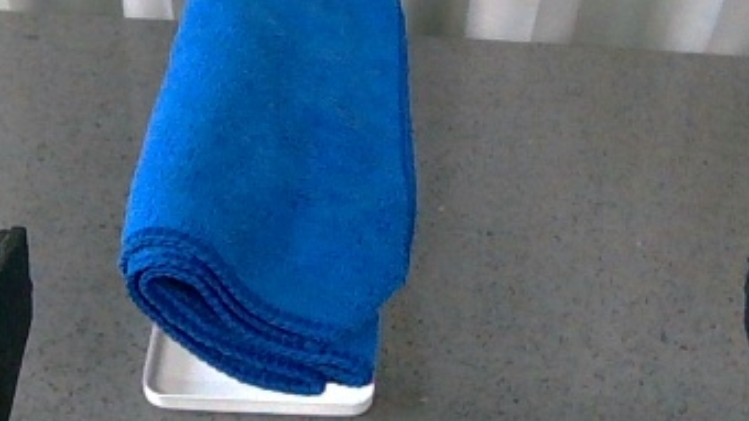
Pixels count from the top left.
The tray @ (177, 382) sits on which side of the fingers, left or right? left
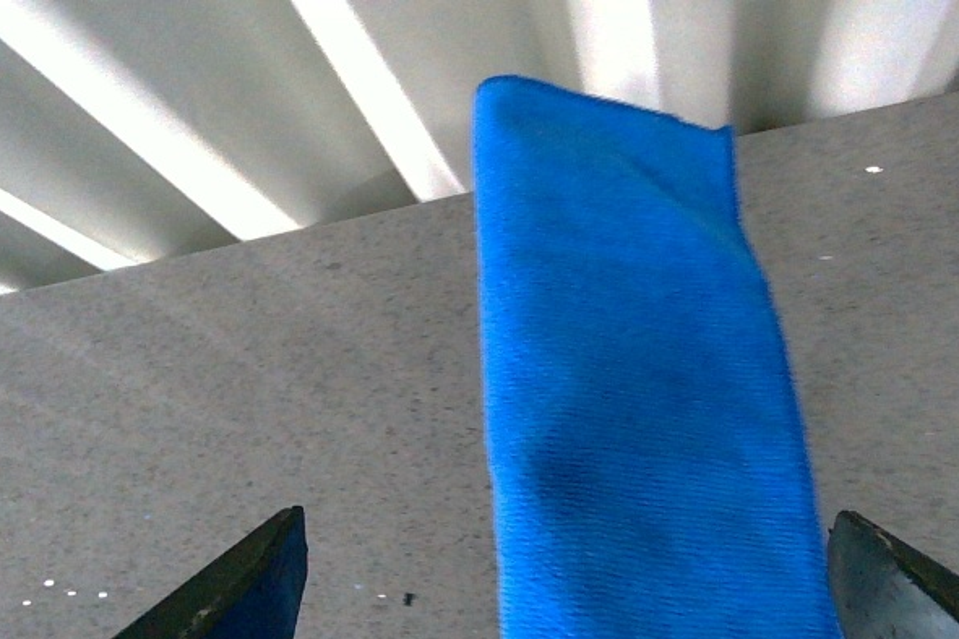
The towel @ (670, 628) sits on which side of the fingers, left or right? right
